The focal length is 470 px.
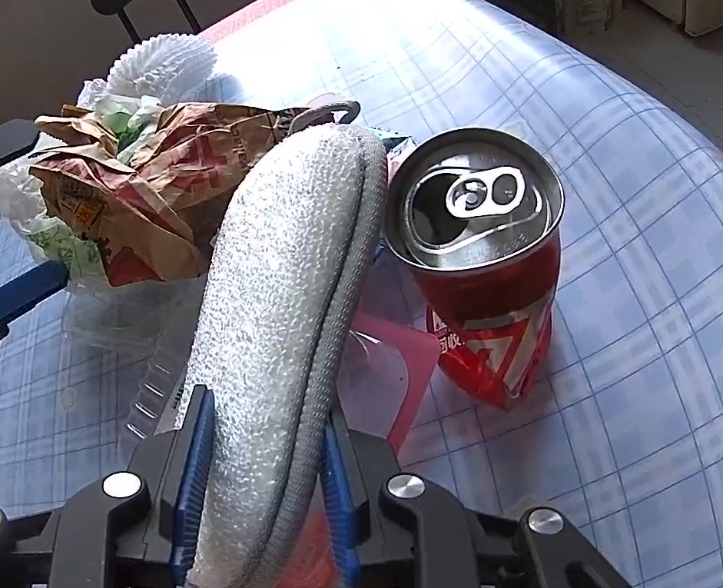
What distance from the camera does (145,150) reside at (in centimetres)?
19.4

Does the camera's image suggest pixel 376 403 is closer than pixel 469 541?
No

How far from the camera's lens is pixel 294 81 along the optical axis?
35.0 centimetres

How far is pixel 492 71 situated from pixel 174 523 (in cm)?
28.5

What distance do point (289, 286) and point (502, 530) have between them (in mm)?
80

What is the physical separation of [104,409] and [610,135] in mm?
337

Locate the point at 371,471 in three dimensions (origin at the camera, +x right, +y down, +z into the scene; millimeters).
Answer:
(3, 35, 90)

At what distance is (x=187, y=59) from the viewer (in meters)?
0.350

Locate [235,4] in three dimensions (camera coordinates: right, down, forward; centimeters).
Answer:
(-32.2, -82.8, 113.3)

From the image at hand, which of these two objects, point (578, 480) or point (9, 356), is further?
point (9, 356)

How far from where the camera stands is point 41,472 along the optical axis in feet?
0.866

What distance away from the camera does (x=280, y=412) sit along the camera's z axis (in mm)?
111

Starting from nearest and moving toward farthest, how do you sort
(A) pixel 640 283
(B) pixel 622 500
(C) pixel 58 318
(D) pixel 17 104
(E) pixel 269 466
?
(E) pixel 269 466, (B) pixel 622 500, (A) pixel 640 283, (C) pixel 58 318, (D) pixel 17 104

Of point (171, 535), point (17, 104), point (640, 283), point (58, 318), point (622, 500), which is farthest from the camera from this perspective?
point (17, 104)

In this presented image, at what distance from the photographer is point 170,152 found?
188mm

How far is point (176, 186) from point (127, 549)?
15.3 cm

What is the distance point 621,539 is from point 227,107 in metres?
0.263

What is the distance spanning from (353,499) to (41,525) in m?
0.056

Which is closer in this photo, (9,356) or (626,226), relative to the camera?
(626,226)

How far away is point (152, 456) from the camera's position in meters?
0.086

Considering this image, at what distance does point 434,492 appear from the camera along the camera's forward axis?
7.9 cm

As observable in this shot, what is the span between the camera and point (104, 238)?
0.604 feet

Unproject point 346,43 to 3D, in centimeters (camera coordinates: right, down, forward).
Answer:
(-0.4, -20.4, 35.0)
